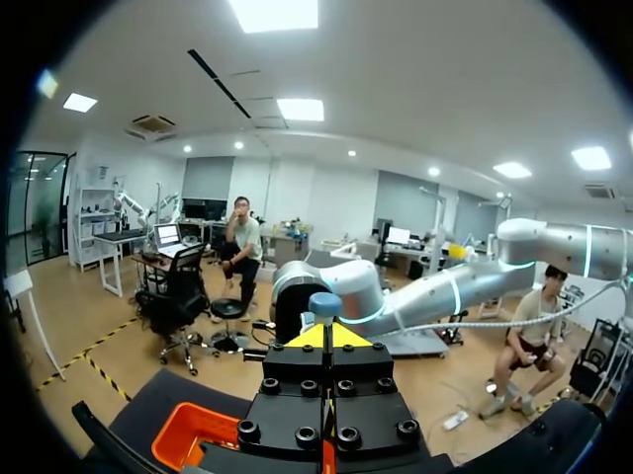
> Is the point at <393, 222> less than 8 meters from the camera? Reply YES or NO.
YES
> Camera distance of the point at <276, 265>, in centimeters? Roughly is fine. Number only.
357
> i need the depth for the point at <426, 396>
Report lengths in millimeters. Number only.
1187
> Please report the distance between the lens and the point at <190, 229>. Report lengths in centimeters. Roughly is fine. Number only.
439
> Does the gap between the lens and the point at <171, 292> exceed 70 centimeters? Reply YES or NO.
YES
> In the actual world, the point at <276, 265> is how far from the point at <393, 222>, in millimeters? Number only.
3091
